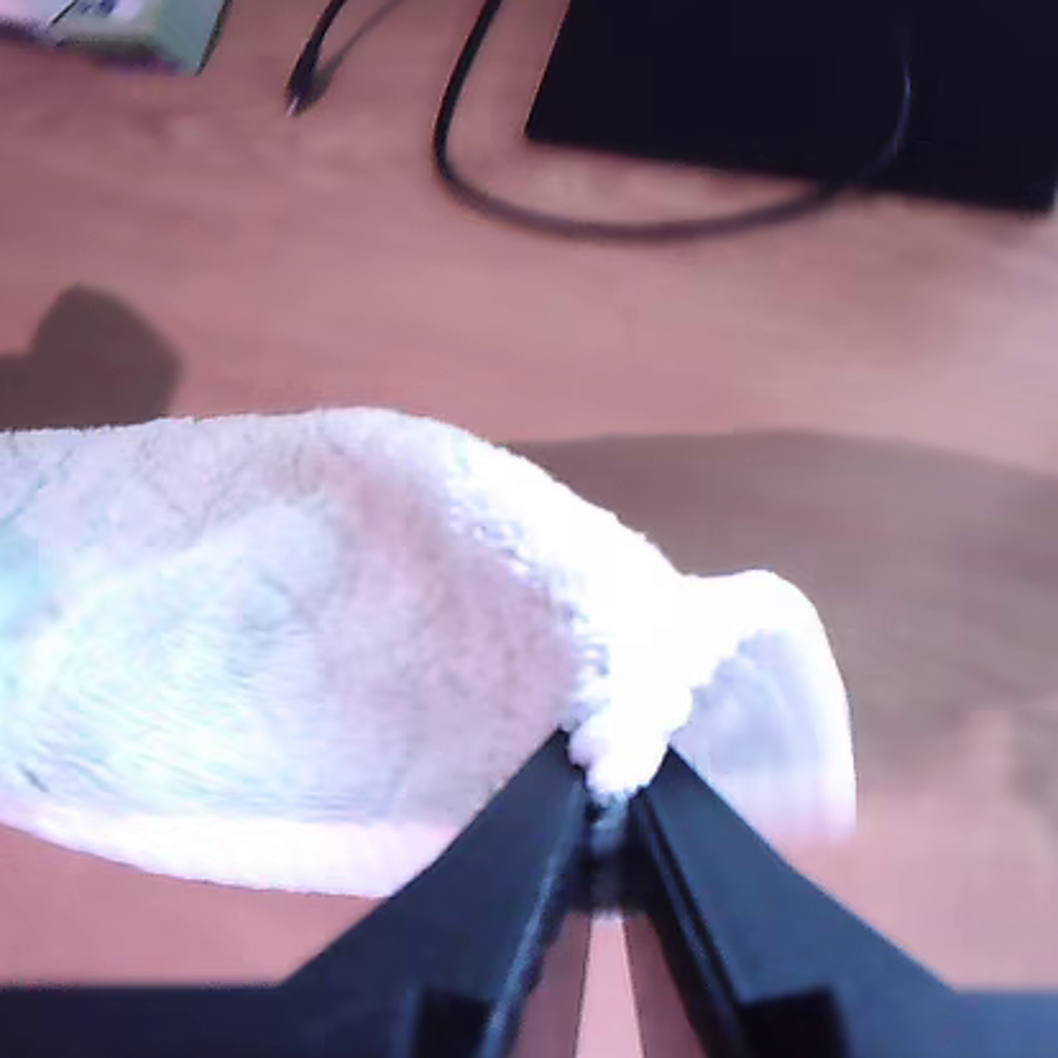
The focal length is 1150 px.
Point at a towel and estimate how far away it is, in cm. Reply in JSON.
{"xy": [231, 647], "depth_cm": 17.6}
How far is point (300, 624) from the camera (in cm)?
17.3
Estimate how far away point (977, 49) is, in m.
0.367
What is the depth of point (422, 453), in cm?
16.3
